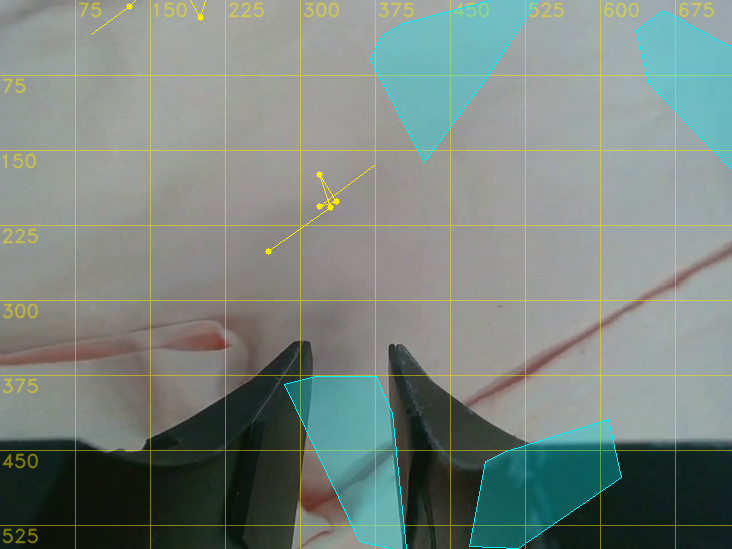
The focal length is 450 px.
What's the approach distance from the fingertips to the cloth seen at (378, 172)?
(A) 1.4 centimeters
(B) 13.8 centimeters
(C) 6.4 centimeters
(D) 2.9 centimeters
C
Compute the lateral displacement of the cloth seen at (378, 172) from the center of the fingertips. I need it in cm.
1.0 centimeters right
